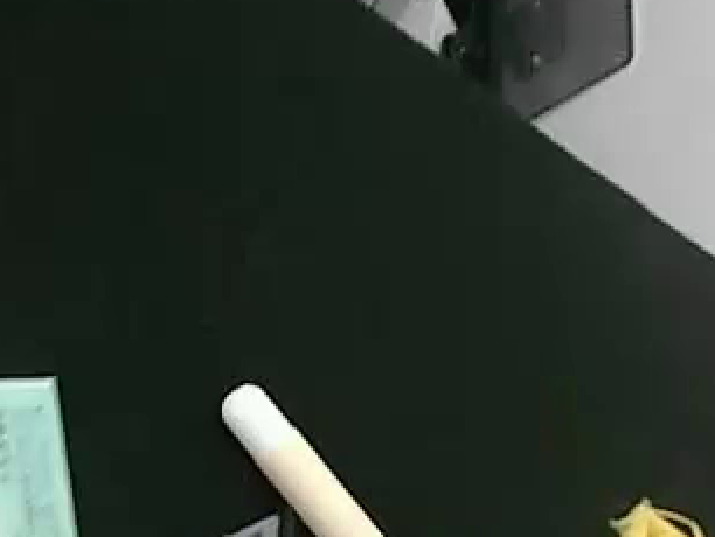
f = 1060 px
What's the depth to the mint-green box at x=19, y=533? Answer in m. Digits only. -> 0.204
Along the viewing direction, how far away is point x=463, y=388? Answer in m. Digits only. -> 0.302
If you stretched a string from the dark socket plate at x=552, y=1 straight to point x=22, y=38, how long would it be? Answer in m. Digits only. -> 1.022
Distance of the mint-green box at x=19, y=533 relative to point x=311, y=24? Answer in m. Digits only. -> 0.172
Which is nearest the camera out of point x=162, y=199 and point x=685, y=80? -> point x=162, y=199
